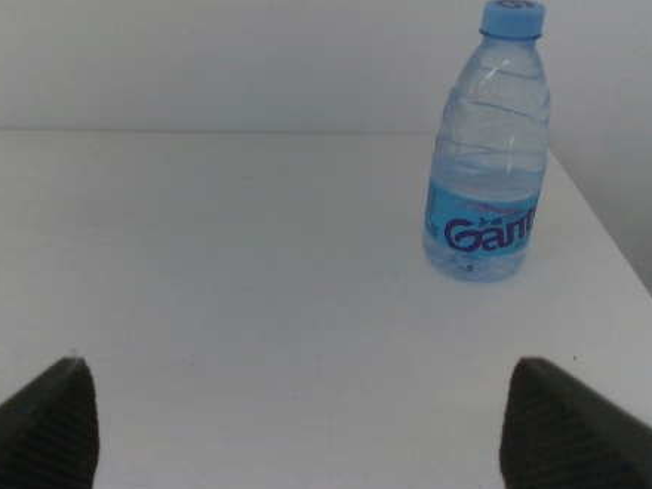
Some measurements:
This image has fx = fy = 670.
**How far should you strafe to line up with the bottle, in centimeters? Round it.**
12 cm right

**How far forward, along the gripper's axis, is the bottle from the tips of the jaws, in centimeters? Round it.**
About 28 cm

